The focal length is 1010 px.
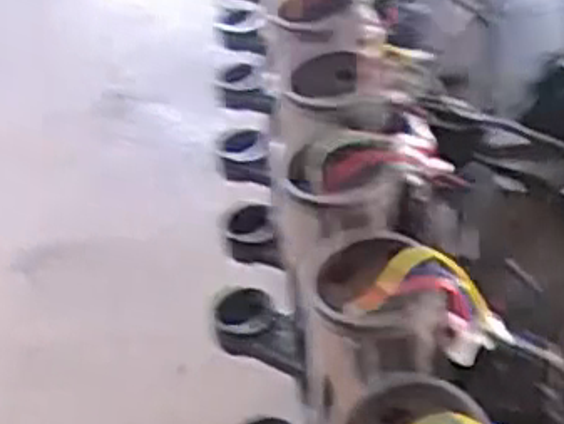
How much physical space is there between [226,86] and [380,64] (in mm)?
351

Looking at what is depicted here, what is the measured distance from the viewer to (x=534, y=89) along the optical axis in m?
1.021

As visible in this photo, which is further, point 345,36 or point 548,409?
point 345,36

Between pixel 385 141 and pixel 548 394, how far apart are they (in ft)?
0.735

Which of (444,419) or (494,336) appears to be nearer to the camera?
(444,419)

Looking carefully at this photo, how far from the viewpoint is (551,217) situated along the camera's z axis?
2.862 feet

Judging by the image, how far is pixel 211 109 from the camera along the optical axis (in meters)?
2.274

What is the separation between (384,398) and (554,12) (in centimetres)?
87.0

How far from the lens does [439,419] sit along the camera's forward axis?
21.91 inches

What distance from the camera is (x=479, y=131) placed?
0.900m

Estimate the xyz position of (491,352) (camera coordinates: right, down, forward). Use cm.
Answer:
(13.5, 9.1, 64.9)

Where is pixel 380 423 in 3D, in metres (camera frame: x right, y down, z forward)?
(0.061, 0.129, 0.616)

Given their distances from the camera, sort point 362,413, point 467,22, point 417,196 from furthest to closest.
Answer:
point 467,22 > point 417,196 > point 362,413

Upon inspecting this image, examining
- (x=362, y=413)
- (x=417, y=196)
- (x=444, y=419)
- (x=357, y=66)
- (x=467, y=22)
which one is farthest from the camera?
(x=467, y=22)

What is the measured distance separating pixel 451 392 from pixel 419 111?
0.375 meters

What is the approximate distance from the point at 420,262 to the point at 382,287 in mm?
30

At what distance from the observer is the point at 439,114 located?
0.900 metres

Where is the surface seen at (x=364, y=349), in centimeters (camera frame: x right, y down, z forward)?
(5.1, 8.6, 63.0)

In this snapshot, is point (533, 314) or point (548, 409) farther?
point (533, 314)

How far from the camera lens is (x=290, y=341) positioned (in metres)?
0.836

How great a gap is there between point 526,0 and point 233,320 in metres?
0.672

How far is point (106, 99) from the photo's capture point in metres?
2.684

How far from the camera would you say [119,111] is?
2.625 m
